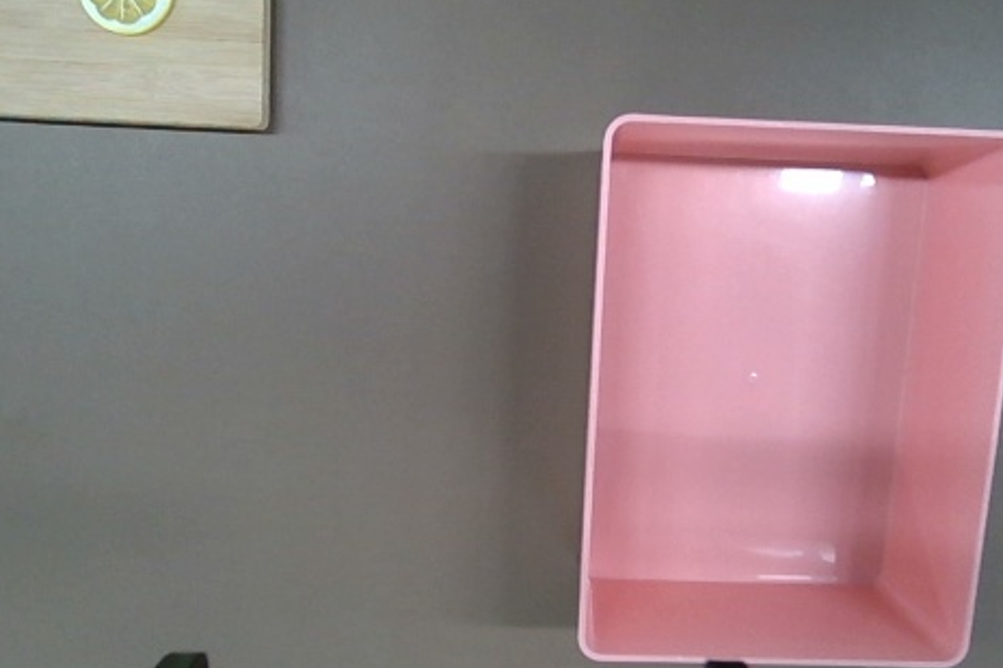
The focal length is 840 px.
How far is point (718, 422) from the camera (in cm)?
58.1
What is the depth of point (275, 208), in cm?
55.3
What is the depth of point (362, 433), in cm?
57.9
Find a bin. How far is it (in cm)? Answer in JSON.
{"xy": [967, 411], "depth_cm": 51.1}
